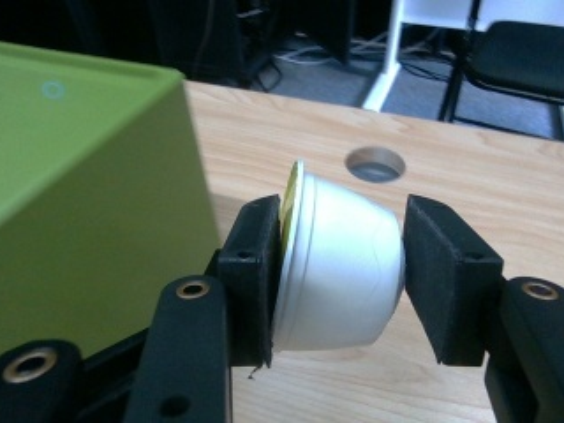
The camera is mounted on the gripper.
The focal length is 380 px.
Query: Is pixel <512, 122> nearer than 700 mm to the camera or not? Yes or no?
Result: no
Query: Tell me the distance from the viewpoint to the white capsule at pixel <337, 268>. [mm] Number only.
Result: 86
Query: How much distance separates the camera from pixel <519, 110> (mm)? Number only.
Result: 1464
